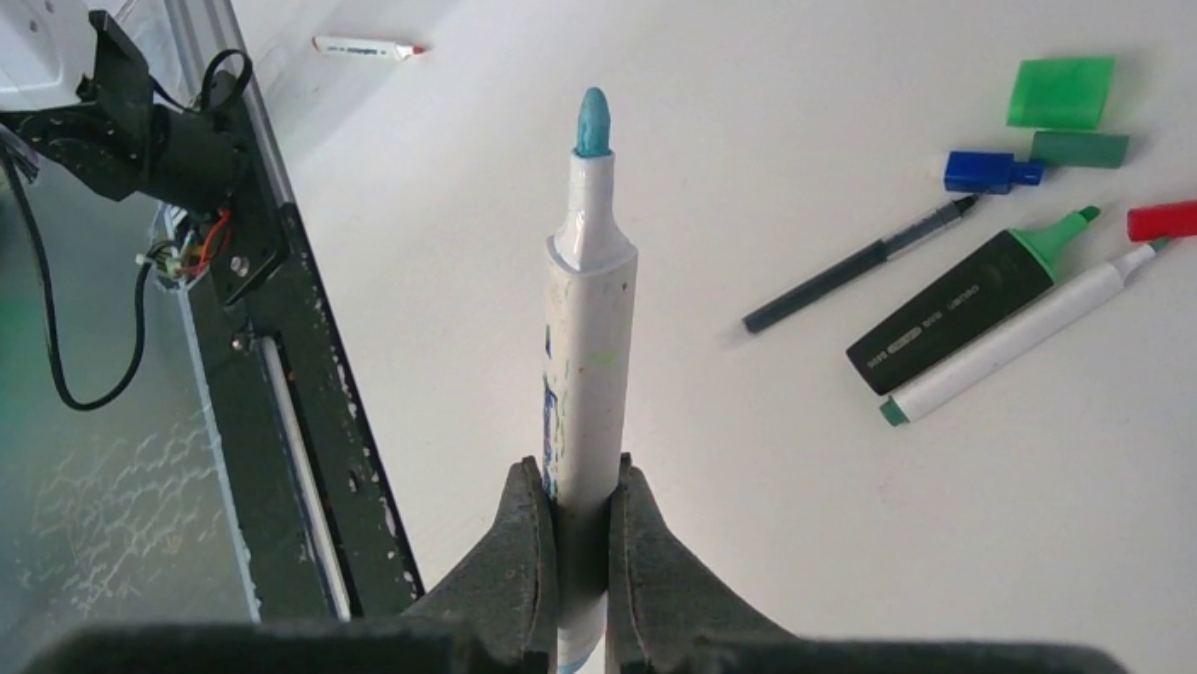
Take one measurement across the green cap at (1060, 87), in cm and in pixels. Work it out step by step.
Actual size ≈ 2.7 cm
Opposite edges: (1058, 129), (1062, 59)
Apparent size = √((1062 - 1058)² + (129 - 59)²) = 70 px
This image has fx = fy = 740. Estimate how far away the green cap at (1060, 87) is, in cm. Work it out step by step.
Depth = focal length · actual size / apparent size = 740 · 2.7 / 70 = 28.5 cm
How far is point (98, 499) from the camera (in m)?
0.571
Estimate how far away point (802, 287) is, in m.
0.314
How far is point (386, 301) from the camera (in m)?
0.450
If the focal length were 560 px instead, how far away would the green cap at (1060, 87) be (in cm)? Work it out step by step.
Depth = focal length · actual size / apparent size = 560 · 2.7 / 70 = 21.6 cm
